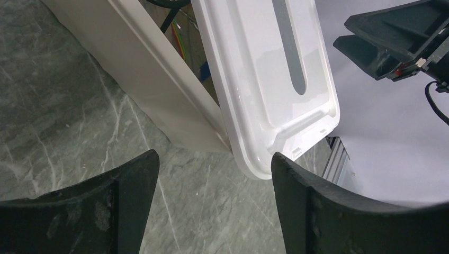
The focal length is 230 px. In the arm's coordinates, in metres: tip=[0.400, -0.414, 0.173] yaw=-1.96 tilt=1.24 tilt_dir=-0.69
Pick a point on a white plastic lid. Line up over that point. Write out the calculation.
White plastic lid: at (262, 36)
Where the gripper would land: (128, 167)
Offset right in the image ~ 0.050 m
Offset up in the image ~ 0.111 m
Image right, in the arm's axes = (cos(yaw), sin(yaw)) = (cos(-1.96), sin(-1.96)) = (-0.379, -0.925)
Image up, in the arm's axes = (-sin(yaw), cos(yaw)) = (0.925, -0.379)
Move = offset right * image right + offset up * image up = 0.050 * (-0.379, -0.925) + 0.111 * (0.925, -0.379) = (0.084, -0.088) m
New position = tip + move = (0.400, -0.414) + (0.084, -0.088) = (0.484, -0.502) m
Distance to move = sqrt(0.084**2 + (-0.088)**2) = 0.122 m
Lined up to begin with (within 0.02 m)? 0.122 >= 0.02, so no
